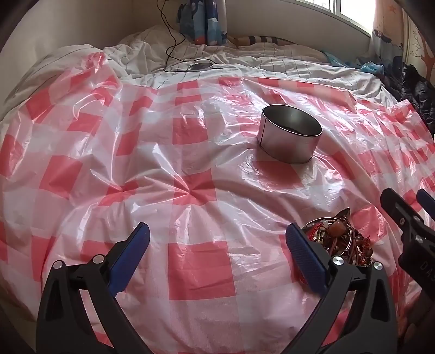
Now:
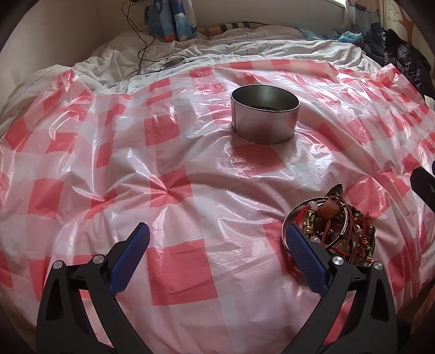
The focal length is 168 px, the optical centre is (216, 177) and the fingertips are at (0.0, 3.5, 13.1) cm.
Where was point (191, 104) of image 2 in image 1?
[220, 112]
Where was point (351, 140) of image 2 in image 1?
[361, 170]
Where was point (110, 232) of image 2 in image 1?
[130, 222]
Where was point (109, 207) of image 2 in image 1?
[130, 197]
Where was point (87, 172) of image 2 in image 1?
[107, 158]
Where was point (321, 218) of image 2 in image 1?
[328, 236]
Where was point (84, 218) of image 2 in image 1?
[99, 204]
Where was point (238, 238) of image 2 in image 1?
[257, 244]
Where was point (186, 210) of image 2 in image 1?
[209, 212]
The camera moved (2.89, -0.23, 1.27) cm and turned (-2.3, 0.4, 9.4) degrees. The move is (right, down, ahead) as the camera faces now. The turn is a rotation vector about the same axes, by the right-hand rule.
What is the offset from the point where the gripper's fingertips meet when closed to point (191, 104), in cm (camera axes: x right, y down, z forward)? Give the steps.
Match in image 1: (220, 112)
Lens distortion: too large to triangulate
Estimated depth ≈ 27.6 cm
Right of the camera ≈ -4.4 cm
Down from the camera ≈ -12.8 cm
Offset = (right, down, depth) - fingertips = (-4.4, -12.8, 27.6) - (0.0, 3.5, 13.1) = (-4.4, -16.3, 14.5) cm
Would the fingertips close on that exact spot? no
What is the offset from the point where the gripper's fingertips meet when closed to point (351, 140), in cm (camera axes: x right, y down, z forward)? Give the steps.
Match in image 1: (361, 170)
Lens distortion: too large to triangulate
Estimated depth ≈ 17.8 cm
Right of the camera ≈ 19.4 cm
Down from the camera ≈ -5.3 cm
Offset = (right, down, depth) - fingertips = (19.4, -5.3, 17.8) - (0.0, 3.5, 13.1) = (19.4, -8.8, 4.7) cm
Would the fingertips close on that exact spot? no
